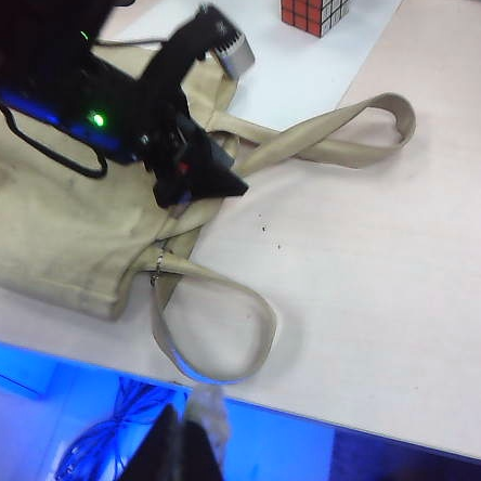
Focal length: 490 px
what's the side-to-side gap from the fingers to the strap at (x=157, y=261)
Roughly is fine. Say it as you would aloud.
left: six centimetres

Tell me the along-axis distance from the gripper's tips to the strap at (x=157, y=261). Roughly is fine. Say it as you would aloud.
twenty-eight centimetres

